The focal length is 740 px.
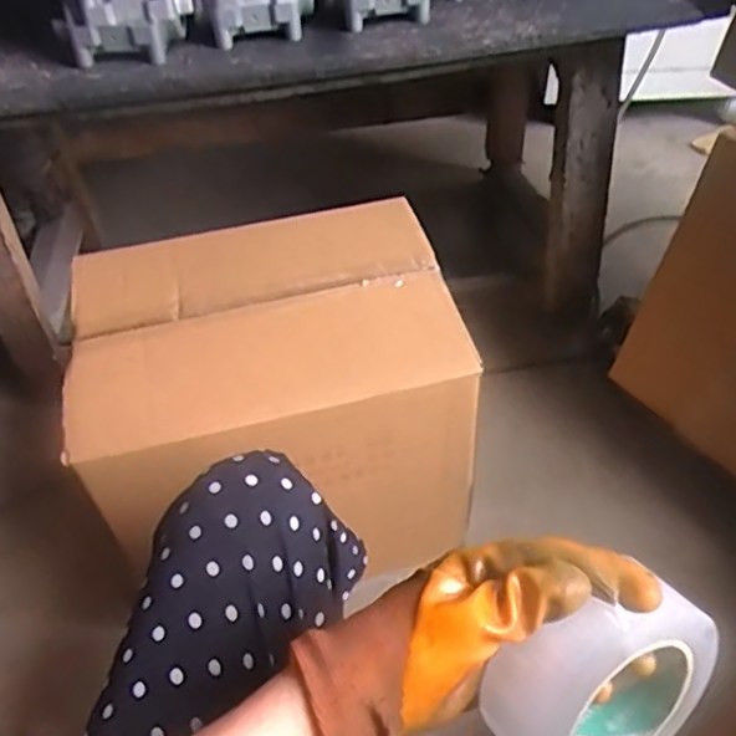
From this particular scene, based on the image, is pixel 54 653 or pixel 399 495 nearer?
pixel 399 495

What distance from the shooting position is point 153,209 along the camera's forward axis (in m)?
1.295

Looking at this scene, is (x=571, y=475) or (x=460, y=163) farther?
(x=460, y=163)

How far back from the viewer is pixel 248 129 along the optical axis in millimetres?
1285

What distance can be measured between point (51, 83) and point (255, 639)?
0.729 meters

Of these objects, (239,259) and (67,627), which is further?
(67,627)

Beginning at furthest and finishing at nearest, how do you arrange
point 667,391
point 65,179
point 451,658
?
point 65,179, point 667,391, point 451,658

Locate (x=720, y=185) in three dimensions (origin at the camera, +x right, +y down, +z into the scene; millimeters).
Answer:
(386, -199, 813)

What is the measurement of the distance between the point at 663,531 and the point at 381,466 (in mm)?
425

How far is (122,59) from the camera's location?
0.878 meters

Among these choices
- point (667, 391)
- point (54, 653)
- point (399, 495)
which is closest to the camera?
point (399, 495)

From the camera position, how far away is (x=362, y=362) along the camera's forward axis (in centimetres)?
68.0

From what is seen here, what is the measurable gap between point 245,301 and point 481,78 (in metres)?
0.838

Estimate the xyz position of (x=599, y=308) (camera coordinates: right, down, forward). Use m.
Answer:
(0.364, -0.093, 1.167)

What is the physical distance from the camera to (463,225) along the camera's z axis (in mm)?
1476

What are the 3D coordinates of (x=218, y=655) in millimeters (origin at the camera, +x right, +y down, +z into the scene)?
(-86, 166, 428)

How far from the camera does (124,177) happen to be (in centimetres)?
124.8

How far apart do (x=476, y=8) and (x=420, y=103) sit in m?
0.438

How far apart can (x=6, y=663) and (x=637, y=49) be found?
1.414 meters

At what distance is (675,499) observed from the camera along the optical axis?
968 millimetres

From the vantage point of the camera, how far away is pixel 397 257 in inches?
30.13

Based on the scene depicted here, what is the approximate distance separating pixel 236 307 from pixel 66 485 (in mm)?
440

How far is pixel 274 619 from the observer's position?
1.471 feet
